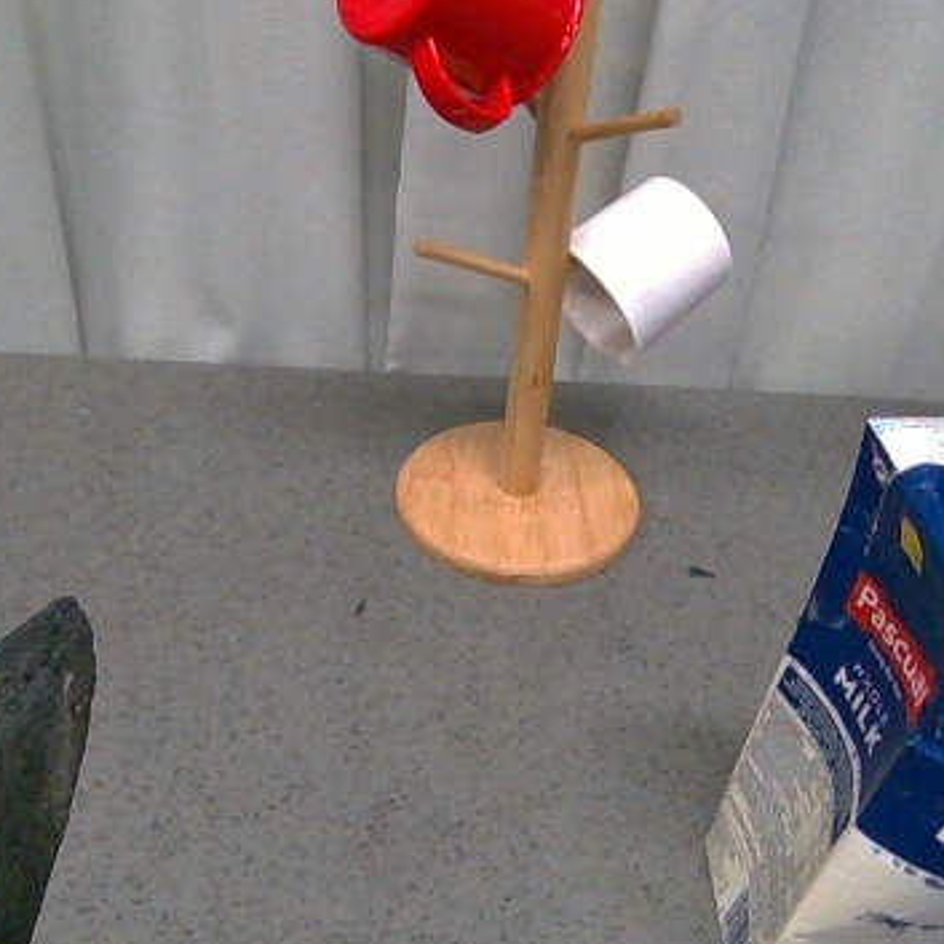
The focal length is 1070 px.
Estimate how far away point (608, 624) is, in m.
0.508
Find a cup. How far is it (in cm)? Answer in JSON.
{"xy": [651, 255], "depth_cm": 49.5}
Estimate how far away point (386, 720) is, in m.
0.452
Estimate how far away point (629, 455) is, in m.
0.628
